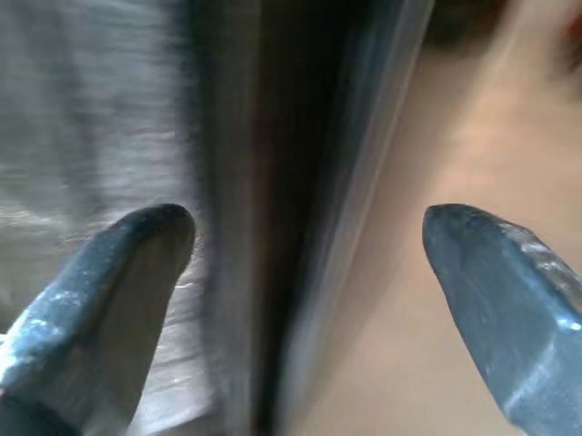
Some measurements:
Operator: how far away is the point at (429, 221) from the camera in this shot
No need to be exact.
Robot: 10 centimeters.
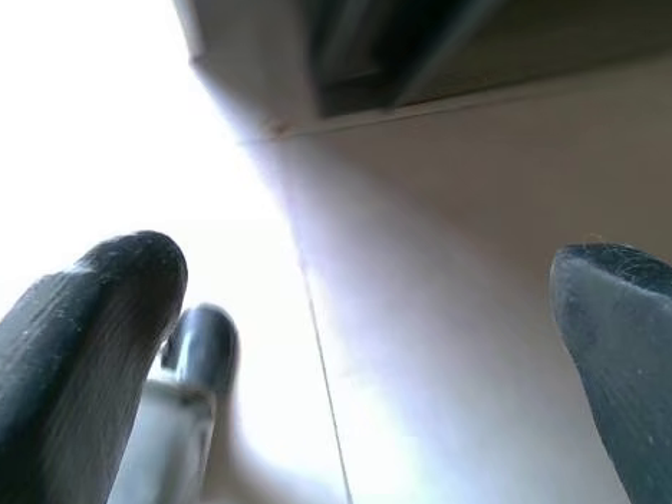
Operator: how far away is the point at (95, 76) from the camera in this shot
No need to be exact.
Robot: 63 centimeters.
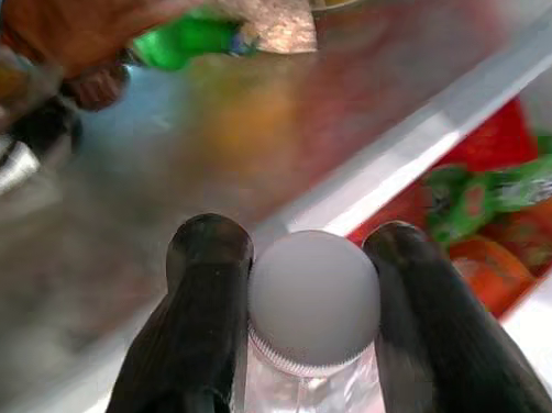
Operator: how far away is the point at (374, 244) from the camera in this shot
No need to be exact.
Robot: 10 centimeters.
